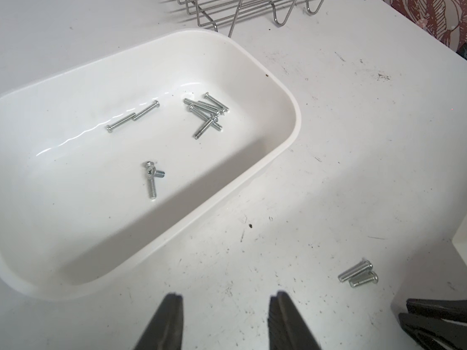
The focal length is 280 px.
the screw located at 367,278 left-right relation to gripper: Right
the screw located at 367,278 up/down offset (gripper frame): Down: 12.2 cm
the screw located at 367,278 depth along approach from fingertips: 10.7 cm
